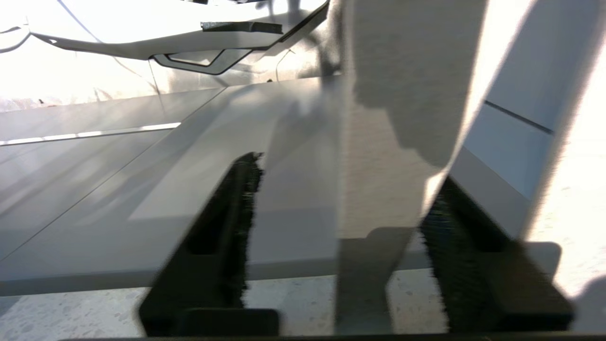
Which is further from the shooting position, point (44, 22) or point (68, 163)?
point (44, 22)

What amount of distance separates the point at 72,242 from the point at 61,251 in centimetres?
1.1

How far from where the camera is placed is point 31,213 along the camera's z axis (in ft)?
0.923

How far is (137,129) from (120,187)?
23.8cm

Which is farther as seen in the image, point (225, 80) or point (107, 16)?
point (225, 80)

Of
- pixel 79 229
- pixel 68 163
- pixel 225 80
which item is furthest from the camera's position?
pixel 225 80

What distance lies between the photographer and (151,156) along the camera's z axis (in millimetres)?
384

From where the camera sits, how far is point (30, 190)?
331 mm

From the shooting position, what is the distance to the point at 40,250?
227mm

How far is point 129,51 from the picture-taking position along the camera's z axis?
0.681 metres

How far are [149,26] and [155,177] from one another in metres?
0.464

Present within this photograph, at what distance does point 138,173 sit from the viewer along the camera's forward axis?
0.340 m

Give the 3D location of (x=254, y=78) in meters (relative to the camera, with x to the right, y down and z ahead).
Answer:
(-0.135, -0.259, 0.824)

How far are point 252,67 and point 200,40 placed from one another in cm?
17.9

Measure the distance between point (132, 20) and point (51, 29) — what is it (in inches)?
6.84

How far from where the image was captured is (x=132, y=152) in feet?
1.335

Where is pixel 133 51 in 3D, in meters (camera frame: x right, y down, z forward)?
(-0.387, -0.277, 0.682)

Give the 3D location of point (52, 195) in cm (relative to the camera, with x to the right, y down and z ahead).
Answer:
(-26.0, 2.2, 31.1)

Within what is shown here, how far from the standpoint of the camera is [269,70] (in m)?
0.829

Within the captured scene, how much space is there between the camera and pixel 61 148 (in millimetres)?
461

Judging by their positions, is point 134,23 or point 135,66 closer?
point 134,23

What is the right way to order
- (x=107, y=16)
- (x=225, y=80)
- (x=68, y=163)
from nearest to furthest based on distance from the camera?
(x=68, y=163) < (x=107, y=16) < (x=225, y=80)

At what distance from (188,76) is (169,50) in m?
0.146
